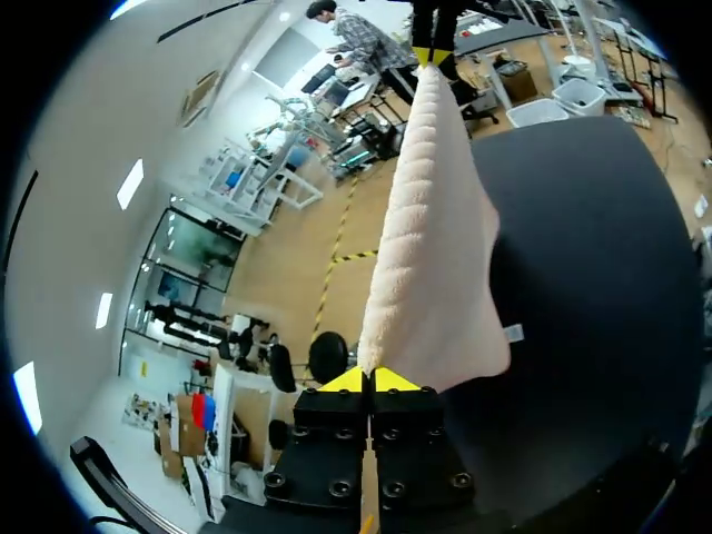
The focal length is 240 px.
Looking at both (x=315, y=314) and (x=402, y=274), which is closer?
(x=402, y=274)

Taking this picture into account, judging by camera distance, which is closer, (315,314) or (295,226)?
(315,314)

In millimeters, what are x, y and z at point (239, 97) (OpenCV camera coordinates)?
(-2114, -3007, 2701)

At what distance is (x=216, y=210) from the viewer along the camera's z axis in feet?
10.00

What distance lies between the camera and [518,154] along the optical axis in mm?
459

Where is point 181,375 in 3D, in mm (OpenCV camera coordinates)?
(-3151, 1726, 2871)

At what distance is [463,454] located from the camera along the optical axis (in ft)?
1.04

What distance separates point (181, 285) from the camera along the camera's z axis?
124.57 inches

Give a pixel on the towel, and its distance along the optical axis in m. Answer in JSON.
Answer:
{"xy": [428, 268], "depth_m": 0.124}

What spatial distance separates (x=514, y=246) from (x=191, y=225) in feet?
14.74

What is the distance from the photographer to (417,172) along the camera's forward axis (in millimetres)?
126

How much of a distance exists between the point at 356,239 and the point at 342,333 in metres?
0.77

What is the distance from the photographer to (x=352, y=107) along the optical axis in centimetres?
155.1

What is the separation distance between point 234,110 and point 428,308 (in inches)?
170.62

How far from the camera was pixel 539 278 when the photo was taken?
0.35 m

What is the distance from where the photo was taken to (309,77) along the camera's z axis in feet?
10.06

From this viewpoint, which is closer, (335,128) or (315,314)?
(315,314)

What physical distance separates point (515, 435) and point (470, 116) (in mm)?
2155
